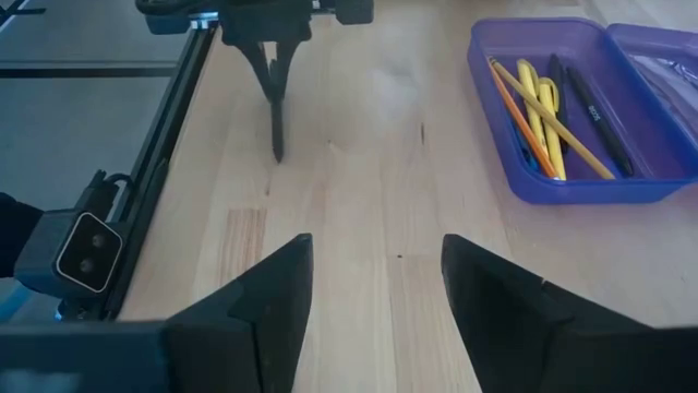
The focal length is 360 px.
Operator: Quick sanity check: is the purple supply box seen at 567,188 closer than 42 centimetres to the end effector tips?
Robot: yes
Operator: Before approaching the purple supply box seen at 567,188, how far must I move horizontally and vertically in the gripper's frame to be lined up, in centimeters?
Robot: right by 15.0 centimetres, down by 3.1 centimetres
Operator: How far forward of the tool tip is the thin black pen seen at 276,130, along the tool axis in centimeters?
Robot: 23.2 centimetres
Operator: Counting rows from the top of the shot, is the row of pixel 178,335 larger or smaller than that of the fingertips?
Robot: larger
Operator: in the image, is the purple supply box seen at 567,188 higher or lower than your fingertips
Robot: higher
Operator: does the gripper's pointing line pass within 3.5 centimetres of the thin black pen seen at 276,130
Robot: no
